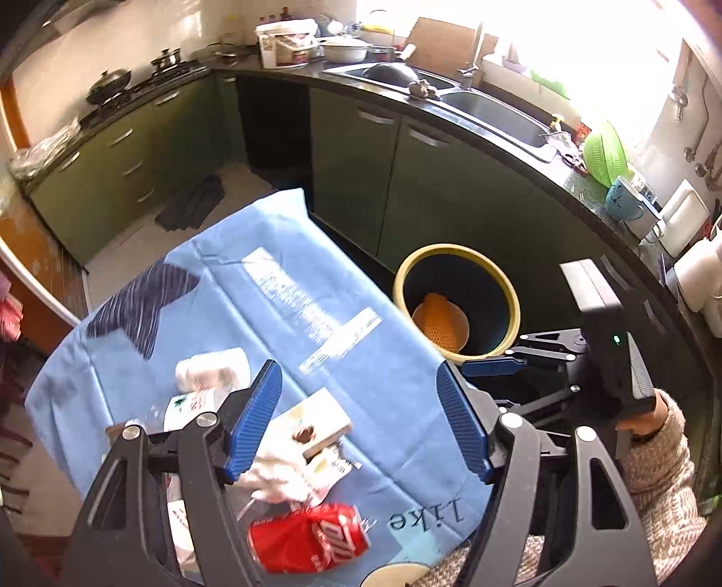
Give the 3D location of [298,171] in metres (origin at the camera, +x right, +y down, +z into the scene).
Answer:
(-0.284, -0.586, 1.199)

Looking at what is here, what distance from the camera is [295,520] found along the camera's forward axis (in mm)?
188

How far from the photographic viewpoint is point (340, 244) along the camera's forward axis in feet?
4.139

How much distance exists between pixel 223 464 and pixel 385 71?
1.098m

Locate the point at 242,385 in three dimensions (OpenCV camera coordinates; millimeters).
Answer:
(-123, 96, 268)

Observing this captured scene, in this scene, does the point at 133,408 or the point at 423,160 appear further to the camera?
the point at 423,160

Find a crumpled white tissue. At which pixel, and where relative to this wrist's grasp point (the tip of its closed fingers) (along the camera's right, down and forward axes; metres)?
(275, 479), offset (-0.071, 0.125, 0.066)

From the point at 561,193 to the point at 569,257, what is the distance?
17.3 centimetres

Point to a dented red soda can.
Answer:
[312, 538]

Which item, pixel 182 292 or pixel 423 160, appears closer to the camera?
pixel 182 292

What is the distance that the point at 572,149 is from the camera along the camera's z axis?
59.1cm

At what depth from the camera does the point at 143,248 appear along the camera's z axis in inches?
51.05

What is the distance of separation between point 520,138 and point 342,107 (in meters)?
0.645

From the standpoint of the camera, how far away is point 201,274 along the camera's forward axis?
0.365 metres

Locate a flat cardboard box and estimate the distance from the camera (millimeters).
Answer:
[323, 422], 258 millimeters

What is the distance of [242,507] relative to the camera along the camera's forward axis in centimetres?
17.7

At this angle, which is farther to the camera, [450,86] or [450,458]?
[450,86]

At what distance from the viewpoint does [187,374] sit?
0.259 m

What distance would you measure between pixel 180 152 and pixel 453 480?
6.305 ft

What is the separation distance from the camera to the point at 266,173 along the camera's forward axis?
4.683 ft
